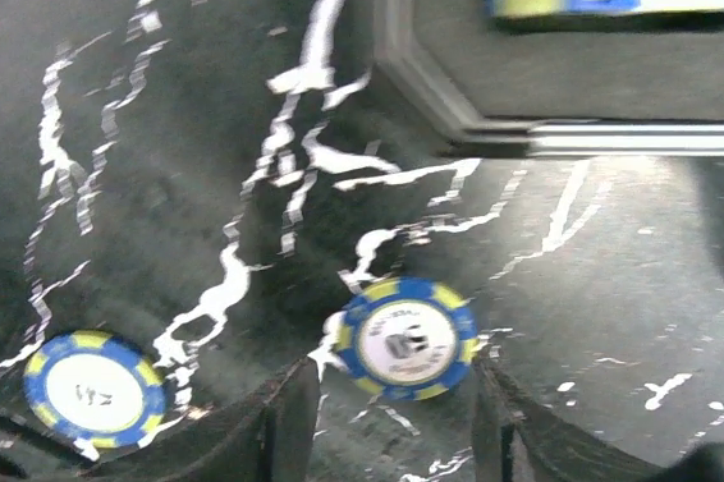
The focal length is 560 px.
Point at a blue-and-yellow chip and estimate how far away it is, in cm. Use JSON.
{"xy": [92, 384], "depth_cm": 16.5}
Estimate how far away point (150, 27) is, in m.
0.12
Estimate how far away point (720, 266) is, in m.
0.15
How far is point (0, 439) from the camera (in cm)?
17.8
